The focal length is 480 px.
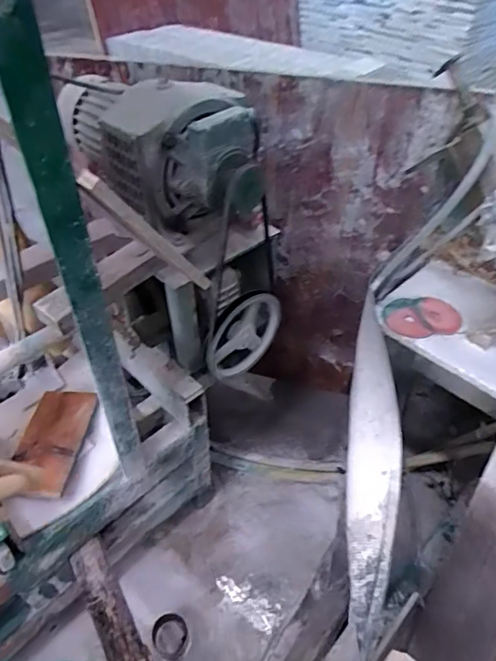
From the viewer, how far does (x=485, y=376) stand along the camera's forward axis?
2.527 ft

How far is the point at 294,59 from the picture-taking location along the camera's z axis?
136.8cm

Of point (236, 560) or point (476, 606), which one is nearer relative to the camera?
point (476, 606)

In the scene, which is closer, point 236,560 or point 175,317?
point 175,317

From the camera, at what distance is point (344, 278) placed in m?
1.227

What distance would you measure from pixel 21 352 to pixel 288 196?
2.130 feet

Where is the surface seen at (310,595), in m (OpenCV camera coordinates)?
(0.154, 0.652, 1.165)

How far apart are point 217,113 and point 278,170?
331 mm

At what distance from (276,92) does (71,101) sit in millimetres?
381

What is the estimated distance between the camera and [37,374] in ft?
3.551

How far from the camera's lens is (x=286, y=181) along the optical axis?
1060 millimetres

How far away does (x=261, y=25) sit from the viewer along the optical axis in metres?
1.717

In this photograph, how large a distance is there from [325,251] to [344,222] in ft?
0.320

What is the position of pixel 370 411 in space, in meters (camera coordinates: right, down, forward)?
(0.195, 0.129, 0.761)

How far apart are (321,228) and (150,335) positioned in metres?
0.487

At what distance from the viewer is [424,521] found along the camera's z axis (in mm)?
1232

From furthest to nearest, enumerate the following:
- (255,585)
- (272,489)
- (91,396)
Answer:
(272,489) → (255,585) → (91,396)

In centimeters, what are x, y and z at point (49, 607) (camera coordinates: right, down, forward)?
(-41.7, 58.3, 99.1)

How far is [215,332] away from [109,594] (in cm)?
52.8

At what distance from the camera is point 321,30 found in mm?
2165

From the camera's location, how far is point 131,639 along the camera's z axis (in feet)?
2.680

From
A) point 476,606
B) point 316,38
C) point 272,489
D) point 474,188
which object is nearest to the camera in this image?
point 474,188
